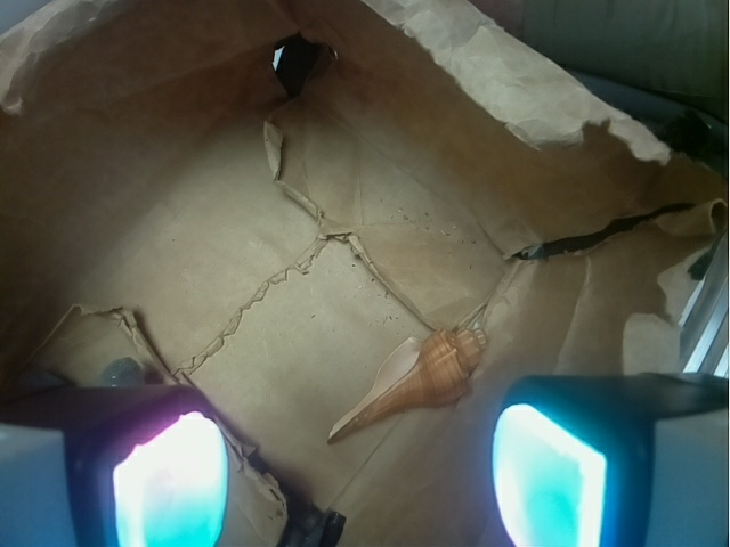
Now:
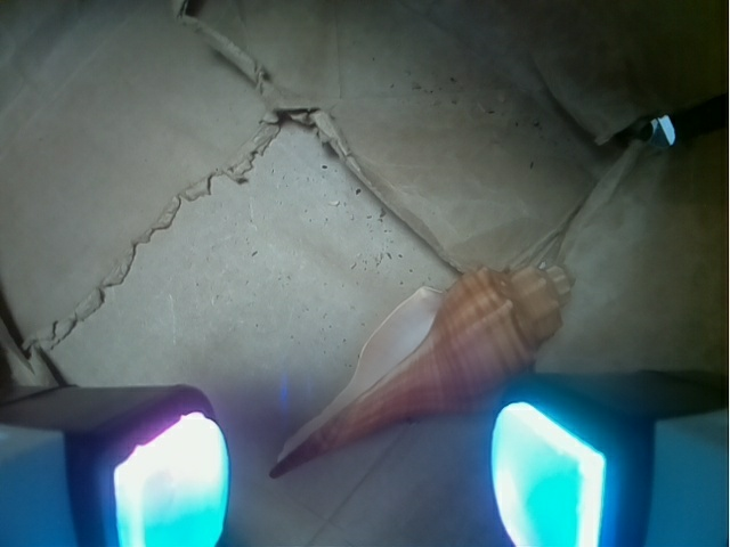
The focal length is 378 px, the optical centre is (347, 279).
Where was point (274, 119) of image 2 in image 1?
[324, 237]
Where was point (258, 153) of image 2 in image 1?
[314, 256]
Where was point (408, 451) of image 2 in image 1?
[403, 428]
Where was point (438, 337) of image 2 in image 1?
[421, 366]
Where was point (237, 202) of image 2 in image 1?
[302, 285]
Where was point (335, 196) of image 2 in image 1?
[360, 283]
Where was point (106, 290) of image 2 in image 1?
[225, 337]
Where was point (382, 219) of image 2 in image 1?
[386, 296]
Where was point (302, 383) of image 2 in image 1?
[343, 391]
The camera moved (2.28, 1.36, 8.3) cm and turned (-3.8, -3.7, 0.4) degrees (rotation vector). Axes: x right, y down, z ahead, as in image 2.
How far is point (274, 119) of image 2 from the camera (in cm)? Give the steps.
In image 1: (324, 237)
Lens distortion: small
Without the rotation = (324, 237) rotated by (3.8, 3.7, -0.4) degrees = (348, 212)
Shift in y = 212 - 119 = 93 px
Pixels from centre = 212 - 279 = -67 px
Depth = (focal length * move down - pixels from centre * move ahead) / shift = (378 * 1.36 - (-67) * 8.3) / 93 = (514.08 - (-556.1)) / 93 = 1070.18 / 93 = 11.5 cm
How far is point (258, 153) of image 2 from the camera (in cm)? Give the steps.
In image 1: (314, 256)
Lens distortion: small
Without the rotation = (314, 256) rotated by (3.8, 3.7, -0.4) degrees = (338, 231)
Shift in x = 338 - 258 = 80 px
Pixels from centre = 338 - 347 = -9 px
Depth = (focal length * move right - pixels from centre * move ahead) / shift = (378 * 2.28 - (-9) * 8.3) / 80 = (861.84 - (-74.7)) / 80 = 936.54 / 80 = 11.7 cm
